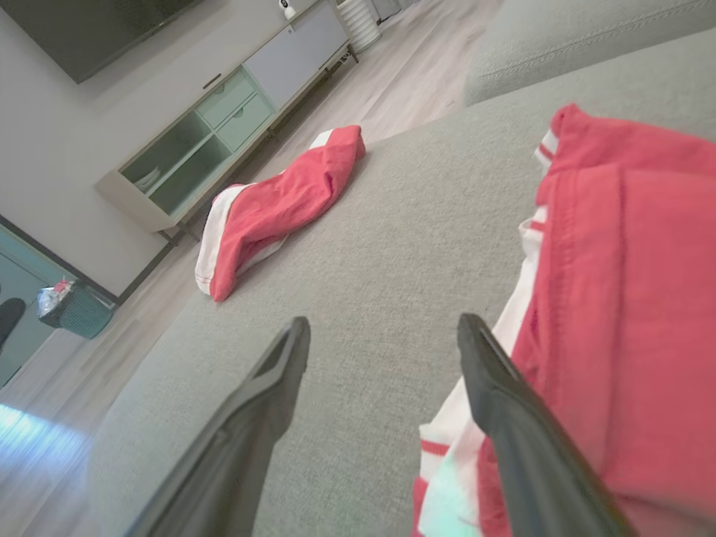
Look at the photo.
- z offset point <262, 212> from point <306, 405>: 16.7 cm
- point <13, 146> observed depth: 181.0 cm
- depth to point <305, 80>: 260.0 cm
